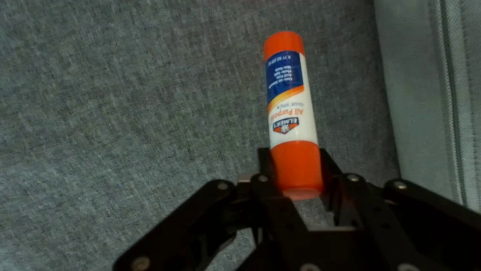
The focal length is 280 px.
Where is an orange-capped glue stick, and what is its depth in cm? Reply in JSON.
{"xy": [294, 148], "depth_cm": 14.8}
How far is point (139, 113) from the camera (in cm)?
23.8
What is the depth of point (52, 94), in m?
0.225
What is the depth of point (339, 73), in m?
0.266
